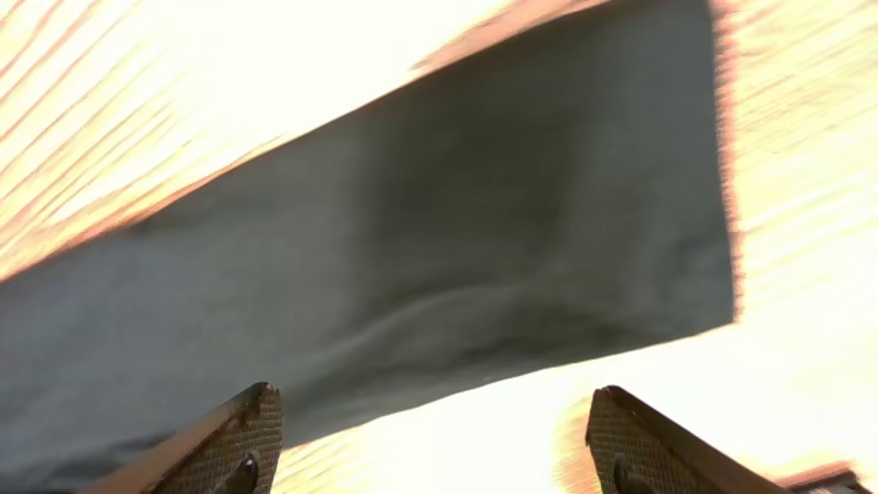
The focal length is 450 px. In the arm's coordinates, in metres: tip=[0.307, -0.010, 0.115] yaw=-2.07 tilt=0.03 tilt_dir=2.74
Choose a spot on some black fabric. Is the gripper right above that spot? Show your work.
Black fabric: at (473, 240)
Where the gripper would land: (436, 203)
Error right in the picture ≈ 0.019 m
Error up in the picture ≈ -0.019 m
Picture right, in the arm's axes = (cos(yaw), sin(yaw)) = (cos(-2.07), sin(-2.07)) = (-0.479, -0.878)
Picture up, in the arm's axes = (-sin(yaw), cos(yaw)) = (0.878, -0.479)
Move = error right · picture right + error up · picture up = 0.019 · (-0.479, -0.878) + (-0.019) · (0.878, -0.479) = (-0.026, -0.008) m
Target = tip + move = (0.307, -0.010) + (-0.026, -0.008) = (0.281, -0.018) m
Distance to move = √((-0.026)² + (-0.008)²) = 0.027 m
Lined up (within 0.02 m)? 0.027 ≥ 0.02, so no
